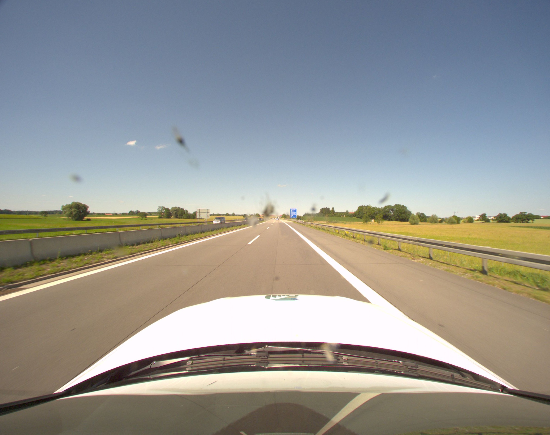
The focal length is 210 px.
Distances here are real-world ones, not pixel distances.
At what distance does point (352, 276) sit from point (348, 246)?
18.9ft

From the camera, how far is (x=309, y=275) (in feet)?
17.7

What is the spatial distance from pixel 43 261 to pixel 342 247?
1100 cm

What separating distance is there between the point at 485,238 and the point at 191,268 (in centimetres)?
5900

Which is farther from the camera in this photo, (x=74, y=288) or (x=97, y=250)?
(x=97, y=250)

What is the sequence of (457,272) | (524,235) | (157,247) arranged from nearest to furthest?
1. (457,272)
2. (157,247)
3. (524,235)

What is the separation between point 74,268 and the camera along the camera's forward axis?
6549 millimetres

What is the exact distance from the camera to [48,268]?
20.3 feet

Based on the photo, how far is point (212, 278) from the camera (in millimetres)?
5202

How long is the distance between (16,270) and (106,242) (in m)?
3.68

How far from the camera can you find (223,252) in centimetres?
931

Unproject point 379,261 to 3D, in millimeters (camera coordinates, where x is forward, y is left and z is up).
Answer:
(7002, -3437, -1504)

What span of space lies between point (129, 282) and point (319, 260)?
18.2 feet

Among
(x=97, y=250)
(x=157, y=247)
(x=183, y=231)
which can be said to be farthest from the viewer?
(x=183, y=231)

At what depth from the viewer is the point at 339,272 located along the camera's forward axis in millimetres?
5661

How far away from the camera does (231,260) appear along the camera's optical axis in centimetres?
753

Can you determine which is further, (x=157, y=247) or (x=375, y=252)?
(x=157, y=247)

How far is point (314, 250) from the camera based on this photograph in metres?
9.41

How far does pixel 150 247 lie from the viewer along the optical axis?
35.3 feet

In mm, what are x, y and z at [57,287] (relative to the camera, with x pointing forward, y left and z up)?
(4846, 5206, -1649)

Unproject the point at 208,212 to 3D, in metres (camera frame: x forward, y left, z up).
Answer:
(59.71, 20.36, 1.20)

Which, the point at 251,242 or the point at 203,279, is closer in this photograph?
the point at 203,279

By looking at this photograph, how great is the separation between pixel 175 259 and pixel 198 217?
55.1 m
